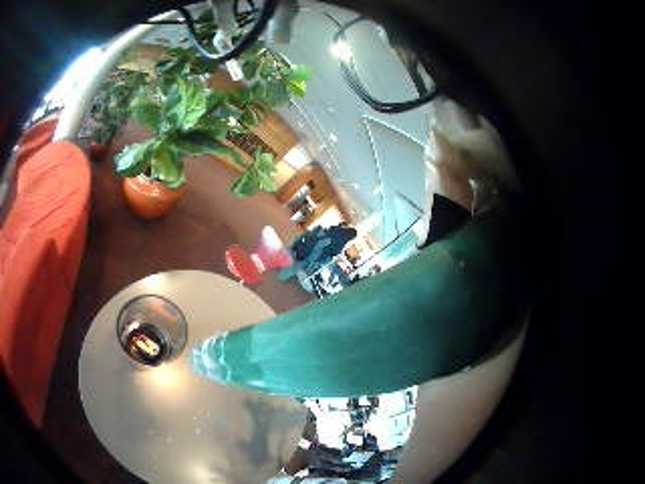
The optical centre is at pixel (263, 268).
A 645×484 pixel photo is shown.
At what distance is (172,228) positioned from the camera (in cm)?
159.3

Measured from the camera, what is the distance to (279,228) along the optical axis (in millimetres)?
4281

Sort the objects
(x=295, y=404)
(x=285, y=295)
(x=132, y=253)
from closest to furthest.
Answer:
(x=295, y=404) < (x=132, y=253) < (x=285, y=295)

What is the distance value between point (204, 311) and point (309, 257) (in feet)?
7.12

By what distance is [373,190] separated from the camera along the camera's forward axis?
3.23 m

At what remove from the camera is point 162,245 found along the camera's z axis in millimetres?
1387

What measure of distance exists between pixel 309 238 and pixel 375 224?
3752 mm

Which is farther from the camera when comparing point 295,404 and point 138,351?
point 295,404

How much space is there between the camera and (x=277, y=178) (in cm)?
614.9

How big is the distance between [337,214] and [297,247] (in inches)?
189.18

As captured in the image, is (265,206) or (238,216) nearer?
(238,216)

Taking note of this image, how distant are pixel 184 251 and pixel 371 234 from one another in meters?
6.37

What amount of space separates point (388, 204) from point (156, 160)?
462.9 centimetres

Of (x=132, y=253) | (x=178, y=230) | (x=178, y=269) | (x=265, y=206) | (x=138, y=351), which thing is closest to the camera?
(x=138, y=351)

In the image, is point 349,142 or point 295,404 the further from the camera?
point 349,142

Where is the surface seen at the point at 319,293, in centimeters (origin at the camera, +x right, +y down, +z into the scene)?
(129.1, 57.6, 330.0)

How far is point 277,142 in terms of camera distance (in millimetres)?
4868

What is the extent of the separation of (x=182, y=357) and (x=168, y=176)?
2.054ft

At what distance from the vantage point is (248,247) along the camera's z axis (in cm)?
255.3

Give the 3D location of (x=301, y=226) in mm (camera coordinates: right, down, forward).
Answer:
(1720, -1862, 6523)

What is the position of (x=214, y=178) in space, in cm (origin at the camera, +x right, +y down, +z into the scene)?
(-123.0, -229.4, 339.7)

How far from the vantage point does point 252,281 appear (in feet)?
4.60

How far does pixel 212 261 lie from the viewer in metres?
1.78
